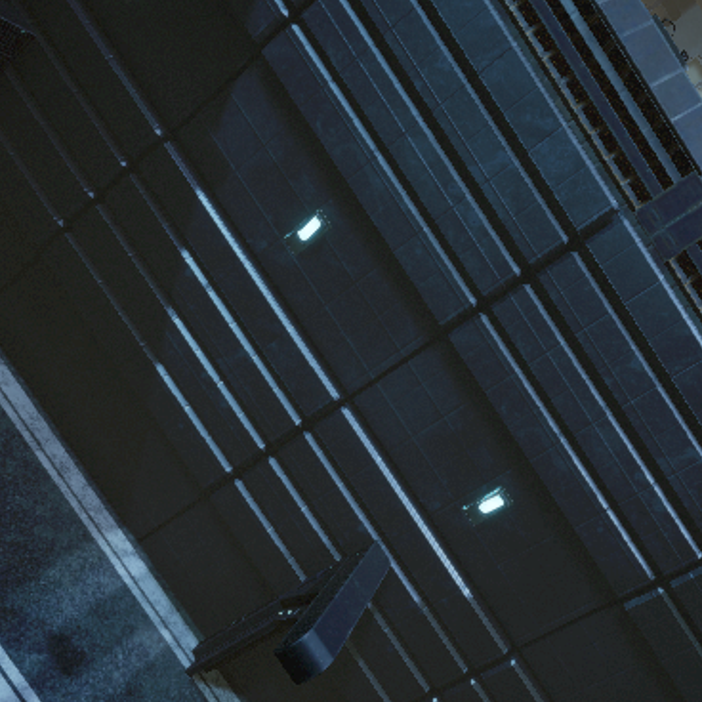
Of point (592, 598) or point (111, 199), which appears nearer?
point (592, 598)

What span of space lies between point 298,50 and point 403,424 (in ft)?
22.5

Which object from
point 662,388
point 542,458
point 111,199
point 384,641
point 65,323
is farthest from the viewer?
point 65,323

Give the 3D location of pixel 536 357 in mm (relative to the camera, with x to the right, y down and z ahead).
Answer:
(3327, 139, 10512)

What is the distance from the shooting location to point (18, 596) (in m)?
11.0

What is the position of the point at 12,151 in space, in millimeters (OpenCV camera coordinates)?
(-6567, -3834, 13569)

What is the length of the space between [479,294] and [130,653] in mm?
9583

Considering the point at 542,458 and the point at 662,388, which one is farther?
the point at 542,458

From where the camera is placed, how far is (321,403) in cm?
1188

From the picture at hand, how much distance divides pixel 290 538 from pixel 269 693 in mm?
3854

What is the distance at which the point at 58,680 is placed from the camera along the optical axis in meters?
10.6

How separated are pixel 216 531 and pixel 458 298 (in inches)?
280

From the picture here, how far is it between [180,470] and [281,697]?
18.0ft

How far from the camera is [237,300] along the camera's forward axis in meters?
12.2

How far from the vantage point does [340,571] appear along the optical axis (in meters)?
11.1

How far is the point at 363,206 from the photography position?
11.3 m

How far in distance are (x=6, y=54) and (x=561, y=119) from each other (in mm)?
10425

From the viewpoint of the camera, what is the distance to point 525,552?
11034 mm

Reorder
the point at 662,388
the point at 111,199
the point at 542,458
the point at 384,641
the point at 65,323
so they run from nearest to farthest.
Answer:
the point at 662,388, the point at 542,458, the point at 384,641, the point at 111,199, the point at 65,323

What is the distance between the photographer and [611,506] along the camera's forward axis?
412 inches

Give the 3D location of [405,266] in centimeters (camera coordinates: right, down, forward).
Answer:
(104, -148, 1115)

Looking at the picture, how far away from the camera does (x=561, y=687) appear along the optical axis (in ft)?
36.1

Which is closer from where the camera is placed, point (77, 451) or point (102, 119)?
point (102, 119)
